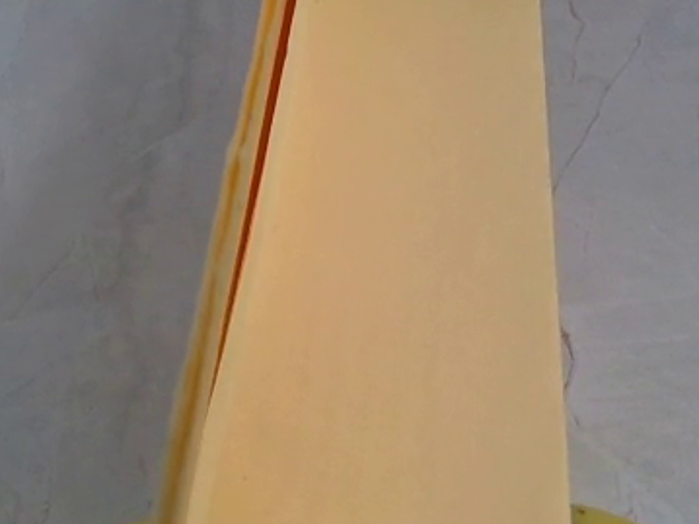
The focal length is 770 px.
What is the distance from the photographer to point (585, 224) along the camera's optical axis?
223 mm

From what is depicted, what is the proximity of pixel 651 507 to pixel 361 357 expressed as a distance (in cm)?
12.3

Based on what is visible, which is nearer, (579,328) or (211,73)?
(579,328)

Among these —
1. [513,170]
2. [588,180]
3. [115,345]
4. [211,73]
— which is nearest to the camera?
[513,170]

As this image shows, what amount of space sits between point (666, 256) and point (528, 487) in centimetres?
15.9

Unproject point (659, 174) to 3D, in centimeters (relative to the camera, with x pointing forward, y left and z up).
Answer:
(23.3, -9.5, 2.7)

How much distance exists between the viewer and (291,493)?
74mm

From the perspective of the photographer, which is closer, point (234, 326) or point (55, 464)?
point (234, 326)

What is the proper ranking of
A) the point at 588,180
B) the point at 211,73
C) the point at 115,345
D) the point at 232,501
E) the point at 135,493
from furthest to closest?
1. the point at 211,73
2. the point at 588,180
3. the point at 115,345
4. the point at 135,493
5. the point at 232,501

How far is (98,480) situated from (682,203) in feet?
0.588

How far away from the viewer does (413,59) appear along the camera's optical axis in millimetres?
112

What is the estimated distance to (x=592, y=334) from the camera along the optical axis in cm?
20.1

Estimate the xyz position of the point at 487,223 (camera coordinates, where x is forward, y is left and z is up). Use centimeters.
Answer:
(9.4, -1.7, 0.5)

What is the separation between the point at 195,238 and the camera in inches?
8.72

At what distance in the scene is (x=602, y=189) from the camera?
23.0 cm

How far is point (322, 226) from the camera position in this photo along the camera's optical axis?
0.094 m

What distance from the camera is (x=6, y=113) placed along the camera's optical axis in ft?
0.830

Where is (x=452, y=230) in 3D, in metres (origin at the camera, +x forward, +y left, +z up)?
(0.093, -0.013, 0.004)

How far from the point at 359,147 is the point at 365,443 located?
4.1 cm

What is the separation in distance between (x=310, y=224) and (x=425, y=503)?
0.036 m

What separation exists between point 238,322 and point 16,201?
0.171m

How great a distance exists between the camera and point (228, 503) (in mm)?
74
